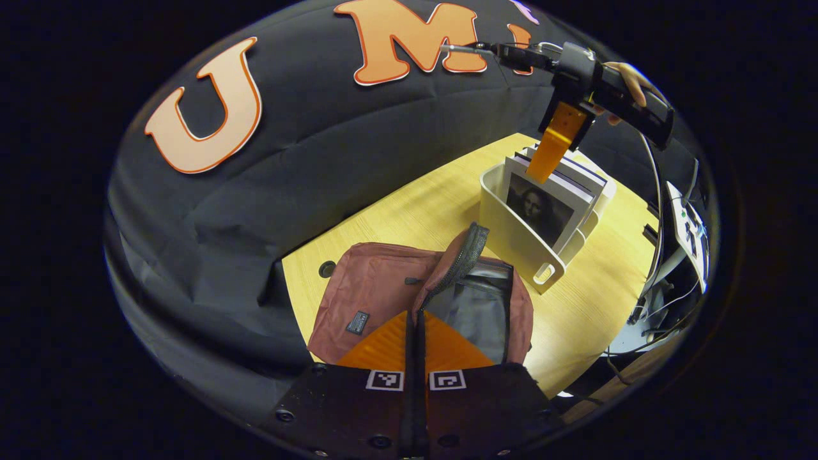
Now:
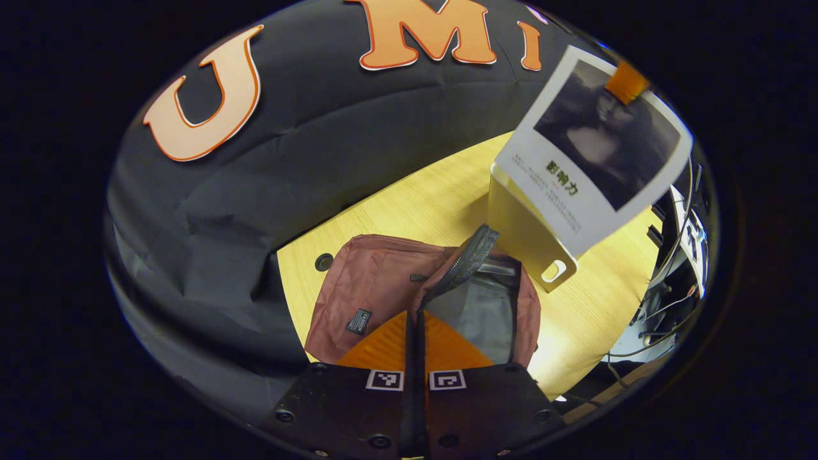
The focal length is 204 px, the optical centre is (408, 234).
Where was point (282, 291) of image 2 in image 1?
[287, 296]
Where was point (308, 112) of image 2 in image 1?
[308, 128]
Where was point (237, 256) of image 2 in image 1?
[244, 264]
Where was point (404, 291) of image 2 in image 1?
[400, 293]
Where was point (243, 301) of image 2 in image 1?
[250, 306]
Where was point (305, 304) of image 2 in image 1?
[310, 308]
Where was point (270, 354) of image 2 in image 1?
[276, 358]
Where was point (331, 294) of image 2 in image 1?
[333, 298]
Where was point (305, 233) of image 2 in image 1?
[308, 242]
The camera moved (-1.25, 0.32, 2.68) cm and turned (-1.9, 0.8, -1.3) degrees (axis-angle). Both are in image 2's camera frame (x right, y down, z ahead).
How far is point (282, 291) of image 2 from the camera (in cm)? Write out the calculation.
Same point in image 1: (287, 296)
Lens distortion: too large to triangulate
Estimated depth ~ 47.0 cm
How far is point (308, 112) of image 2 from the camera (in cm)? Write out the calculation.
Same point in image 1: (308, 128)
Lens distortion: too large to triangulate
Estimated depth ~ 27.9 cm
